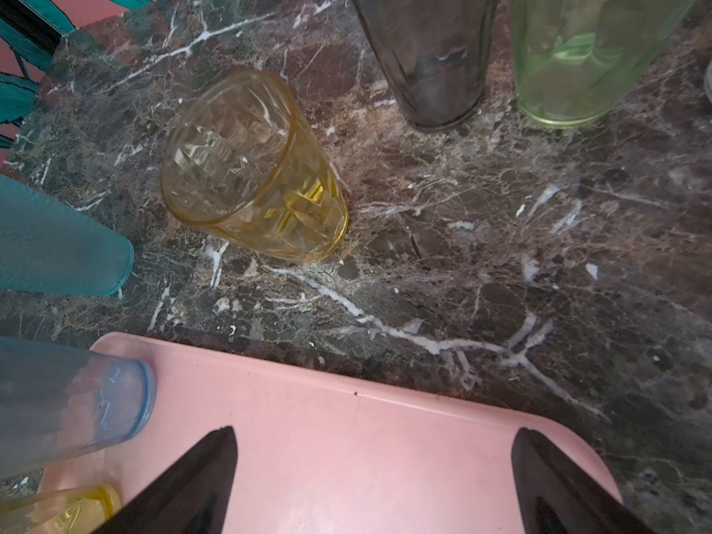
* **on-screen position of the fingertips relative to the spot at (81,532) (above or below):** Above
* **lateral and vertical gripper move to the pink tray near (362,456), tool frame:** 0.4 centimetres left; 8.0 centimetres down
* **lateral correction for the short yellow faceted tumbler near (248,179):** Left
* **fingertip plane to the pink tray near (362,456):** 5.1 centimetres
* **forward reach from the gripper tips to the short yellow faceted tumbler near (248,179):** 15.0 centimetres
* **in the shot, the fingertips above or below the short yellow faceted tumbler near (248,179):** Below
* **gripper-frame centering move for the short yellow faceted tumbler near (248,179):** 8.2 centimetres left; 5.0 centimetres up
